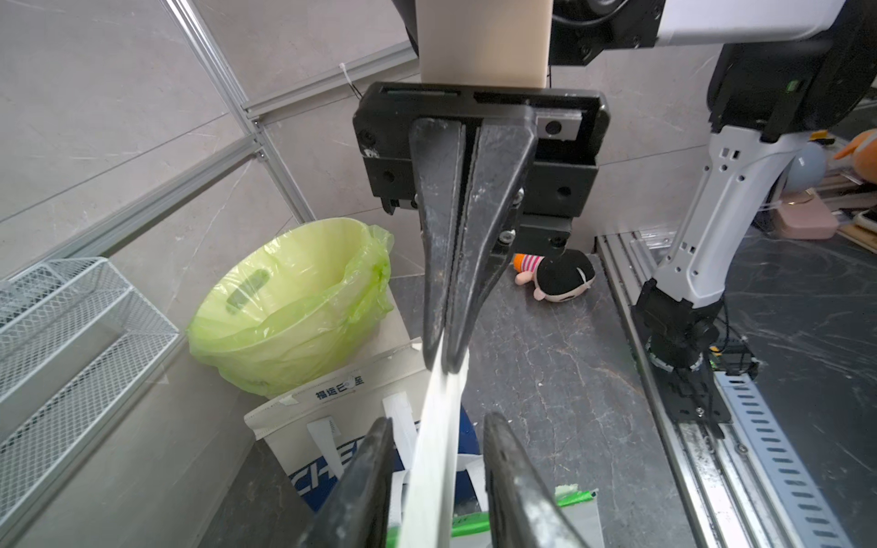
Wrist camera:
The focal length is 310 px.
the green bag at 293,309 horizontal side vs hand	left
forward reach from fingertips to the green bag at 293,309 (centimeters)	23
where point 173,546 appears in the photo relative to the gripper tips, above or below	below
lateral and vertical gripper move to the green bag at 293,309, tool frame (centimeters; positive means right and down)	-16, 12
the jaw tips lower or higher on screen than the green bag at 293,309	lower
